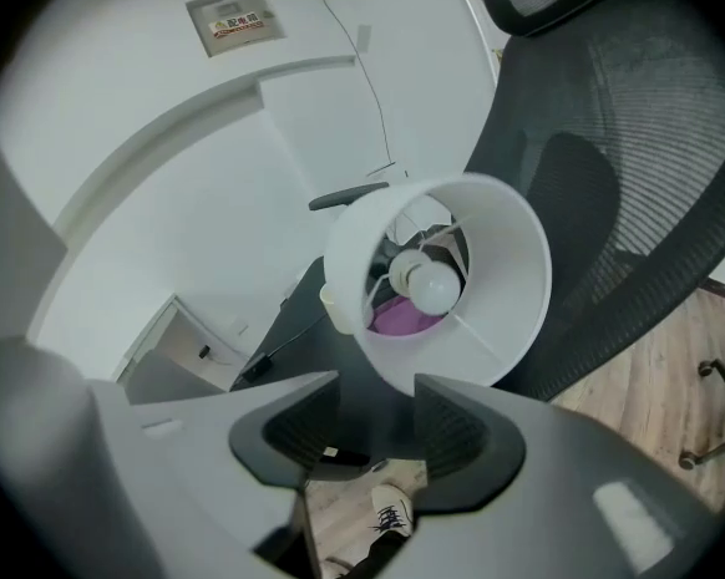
[request] Checking: how far is the spot at 279,232 from the spot at 270,309, in centimetres? Tell me briefly.
[reply] It's about 45.8 cm.
[request] Depth reading at the spot at 401,148, in centimetres? Tell me briefly.
[reply] The spot at 401,148 sits about 102.2 cm away.
[request] Can you estimate how far the spot at 217,296 is from the spot at 303,183, in centimetres? Tell me briefly.
[reply] That's roughly 78.8 cm.
[request] From where this photo was taken, how far away is the spot at 303,183, in centimetres? Tell me briefly.
[reply] 96.9 cm from the camera.
